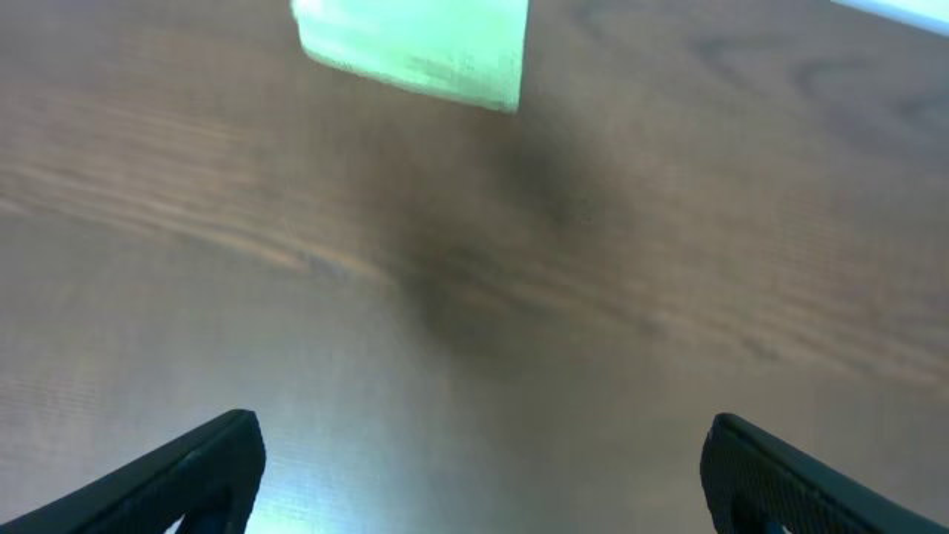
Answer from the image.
> What lateral correction lines the TCP up with the green cloth seen at (439,46)?
left by 27 mm
> Determine, in the wrist camera frame, whether the TCP must shift up or down to point straight at the green cloth seen at (439,46).
up
> Distance from the jaw tips to the green cloth seen at (439,46) along the approach axis?
297 mm
